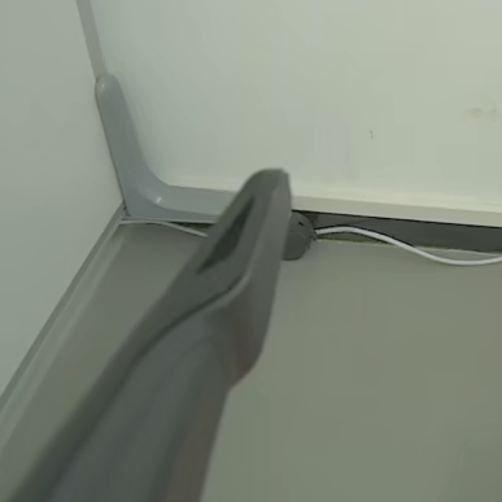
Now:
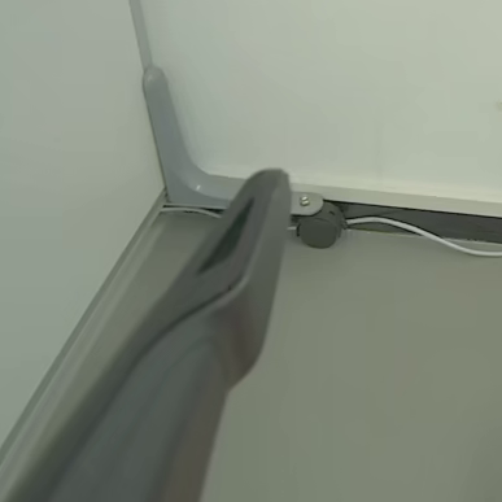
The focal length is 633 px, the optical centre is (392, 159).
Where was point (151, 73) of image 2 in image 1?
[104, 81]
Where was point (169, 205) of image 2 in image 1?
[128, 218]
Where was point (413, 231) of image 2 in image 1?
[385, 241]
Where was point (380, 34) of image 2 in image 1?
[348, 38]
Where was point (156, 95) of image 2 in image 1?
[110, 104]
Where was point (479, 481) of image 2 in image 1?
out of view
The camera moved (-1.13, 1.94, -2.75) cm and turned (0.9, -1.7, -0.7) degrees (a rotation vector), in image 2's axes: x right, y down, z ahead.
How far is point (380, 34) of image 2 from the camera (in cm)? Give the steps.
In image 1: (348, 38)
Lens distortion: small
Without the rotation = (348, 38) rotated by (-0.9, 1.7, 0.7) degrees = (368, 48)
Parallax in y = 48 − 34 = 14 px
Pixels from centre = 48 − 159 = -111 px
Depth = (focal length × move down − pixels from centre × move ahead) / parallax = (633 × 1.94 − (-111) × (-2.75)) / 14 = (1228.02 − 305.25) / 14 = 922.77 / 14 = 65.9 cm
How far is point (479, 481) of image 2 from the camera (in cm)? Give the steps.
In image 1: out of view, so can't triangulate
Depth by eye ≈ 53.5 cm
